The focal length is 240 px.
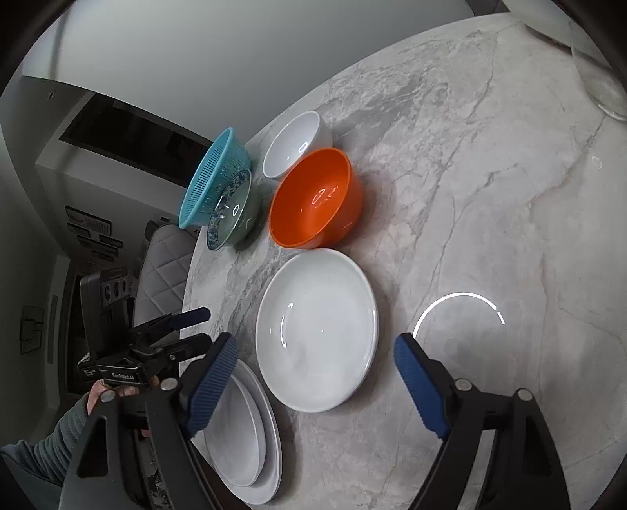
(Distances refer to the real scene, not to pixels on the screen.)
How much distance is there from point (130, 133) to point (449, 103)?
143.72 inches

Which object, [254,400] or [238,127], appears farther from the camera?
[238,127]

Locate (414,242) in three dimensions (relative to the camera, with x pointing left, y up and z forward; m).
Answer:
(-0.082, 0.024, 0.185)

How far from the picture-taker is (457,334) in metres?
0.142

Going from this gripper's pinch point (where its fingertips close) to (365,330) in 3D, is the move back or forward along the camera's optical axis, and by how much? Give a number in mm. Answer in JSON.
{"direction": "forward", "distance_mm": 66}

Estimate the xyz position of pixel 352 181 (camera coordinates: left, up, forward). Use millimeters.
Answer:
(-31, 75, 186)

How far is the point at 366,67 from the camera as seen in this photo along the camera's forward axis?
0.301 metres

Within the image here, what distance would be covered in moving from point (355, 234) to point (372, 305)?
83mm

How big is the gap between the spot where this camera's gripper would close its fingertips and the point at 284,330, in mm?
147

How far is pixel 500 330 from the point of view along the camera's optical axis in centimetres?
12.0

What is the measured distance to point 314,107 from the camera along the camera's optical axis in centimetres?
37.3

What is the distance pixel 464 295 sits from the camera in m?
0.145

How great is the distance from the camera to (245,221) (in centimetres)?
33.9

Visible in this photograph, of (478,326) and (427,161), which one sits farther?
(427,161)

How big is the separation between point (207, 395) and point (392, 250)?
6.90 inches

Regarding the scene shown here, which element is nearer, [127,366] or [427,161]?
[127,366]

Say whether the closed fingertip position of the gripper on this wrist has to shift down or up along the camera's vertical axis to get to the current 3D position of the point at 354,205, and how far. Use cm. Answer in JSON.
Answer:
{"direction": "up", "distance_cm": 9.3}

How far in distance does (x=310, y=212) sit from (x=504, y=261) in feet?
0.677

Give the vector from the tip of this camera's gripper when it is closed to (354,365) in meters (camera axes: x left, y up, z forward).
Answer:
(-0.033, -0.044, 0.064)

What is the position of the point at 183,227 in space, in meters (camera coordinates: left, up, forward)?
(0.275, 0.093, 0.444)

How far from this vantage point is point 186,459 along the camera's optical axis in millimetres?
43

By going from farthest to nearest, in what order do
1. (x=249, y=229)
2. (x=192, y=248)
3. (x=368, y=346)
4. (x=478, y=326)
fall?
1. (x=192, y=248)
2. (x=249, y=229)
3. (x=368, y=346)
4. (x=478, y=326)

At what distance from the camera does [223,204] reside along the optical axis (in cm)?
42.4

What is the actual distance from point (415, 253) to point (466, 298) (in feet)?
0.184

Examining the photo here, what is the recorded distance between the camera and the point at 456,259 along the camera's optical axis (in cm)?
15.5

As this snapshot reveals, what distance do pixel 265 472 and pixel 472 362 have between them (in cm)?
24.8

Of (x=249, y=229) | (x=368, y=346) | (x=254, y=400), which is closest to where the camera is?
(x=368, y=346)
